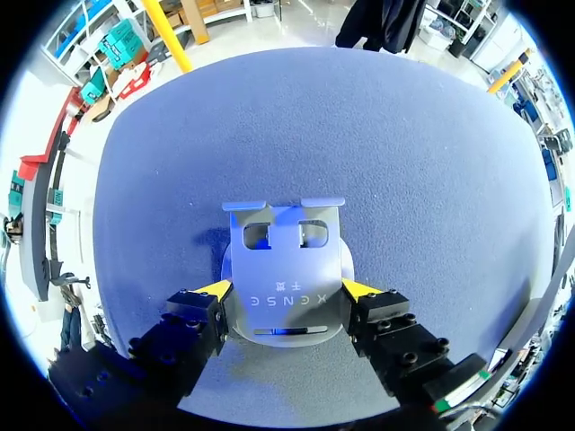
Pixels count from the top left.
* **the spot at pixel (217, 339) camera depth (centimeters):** 6.9
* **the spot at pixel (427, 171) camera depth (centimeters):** 12.3
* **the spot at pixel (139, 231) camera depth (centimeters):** 11.8
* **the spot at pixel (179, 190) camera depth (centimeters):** 12.3
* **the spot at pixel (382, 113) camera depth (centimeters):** 13.1
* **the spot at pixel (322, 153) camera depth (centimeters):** 12.6
